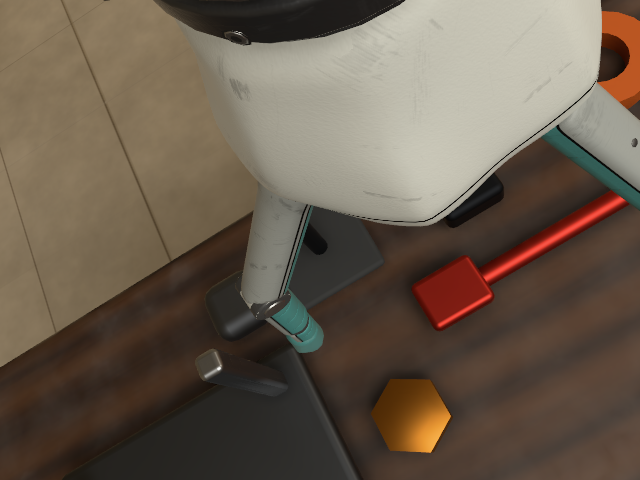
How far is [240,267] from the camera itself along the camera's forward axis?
52.1 cm

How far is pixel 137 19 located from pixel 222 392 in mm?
1619

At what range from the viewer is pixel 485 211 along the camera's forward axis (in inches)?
18.68

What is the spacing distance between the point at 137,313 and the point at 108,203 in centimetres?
117.1

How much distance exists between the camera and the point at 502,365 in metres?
0.436

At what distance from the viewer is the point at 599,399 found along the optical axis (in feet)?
1.349

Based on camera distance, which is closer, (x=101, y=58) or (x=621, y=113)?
(x=621, y=113)

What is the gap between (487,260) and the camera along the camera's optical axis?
1.516ft

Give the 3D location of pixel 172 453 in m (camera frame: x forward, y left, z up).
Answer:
(0.458, 0.111, -0.160)

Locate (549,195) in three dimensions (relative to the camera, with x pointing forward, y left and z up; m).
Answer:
(0.464, -0.174, 0.034)

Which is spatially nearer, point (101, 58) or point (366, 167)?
point (366, 167)

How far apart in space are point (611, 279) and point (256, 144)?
0.393 meters

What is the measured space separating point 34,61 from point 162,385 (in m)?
1.701

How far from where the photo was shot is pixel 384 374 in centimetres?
45.8

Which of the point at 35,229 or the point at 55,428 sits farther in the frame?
the point at 35,229

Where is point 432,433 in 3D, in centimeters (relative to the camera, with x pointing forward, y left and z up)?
(41.6, -7.7, -13.2)

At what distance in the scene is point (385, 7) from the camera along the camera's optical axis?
0.074 m

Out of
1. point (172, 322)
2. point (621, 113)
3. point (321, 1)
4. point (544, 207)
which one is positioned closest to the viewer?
point (321, 1)

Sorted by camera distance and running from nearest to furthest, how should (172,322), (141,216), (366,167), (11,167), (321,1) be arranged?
(321,1) → (366,167) → (172,322) → (141,216) → (11,167)

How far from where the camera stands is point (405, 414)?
423mm

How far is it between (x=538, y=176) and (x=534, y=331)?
0.395ft

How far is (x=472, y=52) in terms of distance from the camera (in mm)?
92

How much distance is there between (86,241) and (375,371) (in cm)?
132.3
